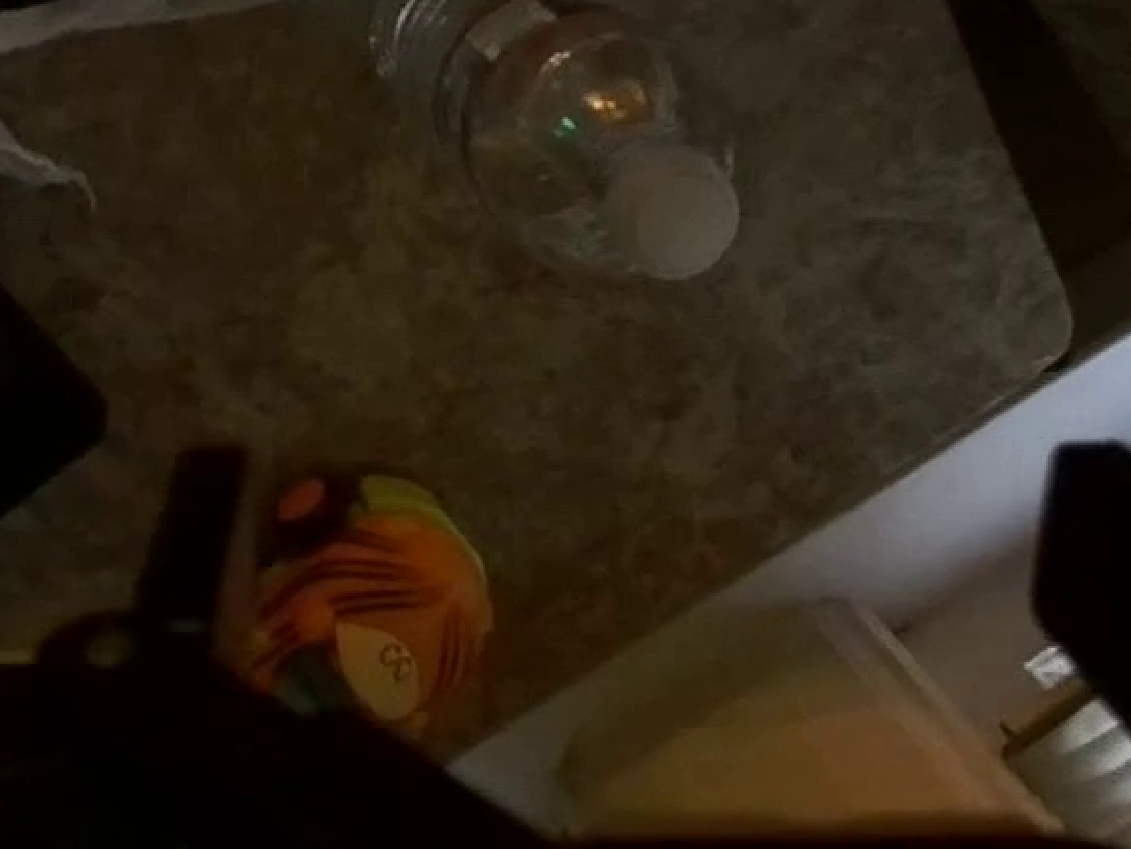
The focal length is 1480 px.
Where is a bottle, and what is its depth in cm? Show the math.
Location: (534, 79)
Opposite edges: (473, 182), (645, 33)
Size in pixels = √((645 - 473)² + (182 - 33)²) = 228 px
True size ≈ 5.6 cm
Depth = focal length × true size / size in pixels = 1480 × 5.6 / 228 = 36.4 cm
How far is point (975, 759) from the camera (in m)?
0.610
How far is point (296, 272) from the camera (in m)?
0.523
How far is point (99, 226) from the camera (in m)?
0.501
